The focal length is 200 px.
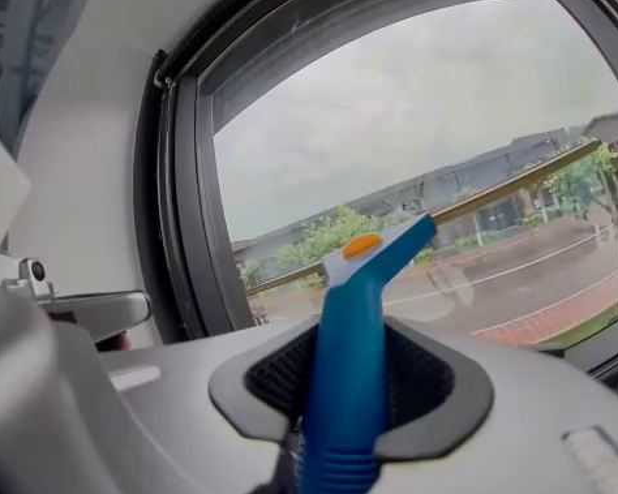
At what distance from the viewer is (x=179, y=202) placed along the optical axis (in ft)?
1.188

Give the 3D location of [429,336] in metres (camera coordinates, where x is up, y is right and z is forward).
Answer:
(-0.037, 0.046, 0.066)

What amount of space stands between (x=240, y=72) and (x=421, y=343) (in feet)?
1.794

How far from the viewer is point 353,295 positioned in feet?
0.285

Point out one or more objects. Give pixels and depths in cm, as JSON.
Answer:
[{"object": "squeegee", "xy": [347, 323], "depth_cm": 8.2}]

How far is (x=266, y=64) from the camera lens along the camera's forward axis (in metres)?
0.309

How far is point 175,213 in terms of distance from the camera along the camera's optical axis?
1.170ft

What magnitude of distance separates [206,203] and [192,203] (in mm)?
35

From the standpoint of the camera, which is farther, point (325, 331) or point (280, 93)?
point (280, 93)

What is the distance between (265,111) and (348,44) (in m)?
0.191

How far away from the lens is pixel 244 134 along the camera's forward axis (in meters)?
0.359

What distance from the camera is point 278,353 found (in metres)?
0.073

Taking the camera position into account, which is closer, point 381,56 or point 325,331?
point 325,331

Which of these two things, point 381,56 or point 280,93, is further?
point 280,93

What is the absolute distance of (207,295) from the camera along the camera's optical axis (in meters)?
0.373

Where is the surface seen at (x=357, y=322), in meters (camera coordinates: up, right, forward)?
(-0.033, 0.020, 0.081)

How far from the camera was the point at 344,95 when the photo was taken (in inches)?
9.68
